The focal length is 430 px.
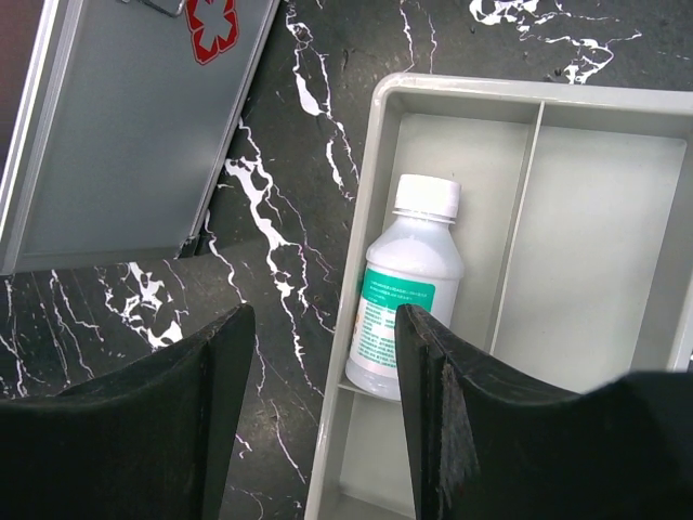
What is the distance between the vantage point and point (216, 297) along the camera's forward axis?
26.4 cm

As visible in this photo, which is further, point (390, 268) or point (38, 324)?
point (38, 324)

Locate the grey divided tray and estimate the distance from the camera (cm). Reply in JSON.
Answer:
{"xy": [381, 163], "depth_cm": 20.2}

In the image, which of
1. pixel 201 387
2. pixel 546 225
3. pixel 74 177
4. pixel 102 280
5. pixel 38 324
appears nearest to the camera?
pixel 201 387

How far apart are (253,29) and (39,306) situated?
0.823ft

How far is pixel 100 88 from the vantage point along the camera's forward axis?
161mm

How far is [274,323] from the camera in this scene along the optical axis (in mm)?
254

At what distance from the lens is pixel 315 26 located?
9.15 inches

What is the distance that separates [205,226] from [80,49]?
0.416ft

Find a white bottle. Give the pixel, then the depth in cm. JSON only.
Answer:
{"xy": [406, 284], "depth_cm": 18.2}

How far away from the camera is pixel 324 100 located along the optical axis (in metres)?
0.23

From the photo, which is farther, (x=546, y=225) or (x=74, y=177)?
(x=546, y=225)

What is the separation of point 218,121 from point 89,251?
0.10 meters

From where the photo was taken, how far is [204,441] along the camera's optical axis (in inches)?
3.54

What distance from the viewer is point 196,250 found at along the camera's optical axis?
266 mm

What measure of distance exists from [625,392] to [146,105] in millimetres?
203

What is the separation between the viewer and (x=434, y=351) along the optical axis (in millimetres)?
97

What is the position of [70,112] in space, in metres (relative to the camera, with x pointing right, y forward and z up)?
(-0.102, 0.155, 0.056)

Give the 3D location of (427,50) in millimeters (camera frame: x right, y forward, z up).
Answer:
(41, 216, 109)
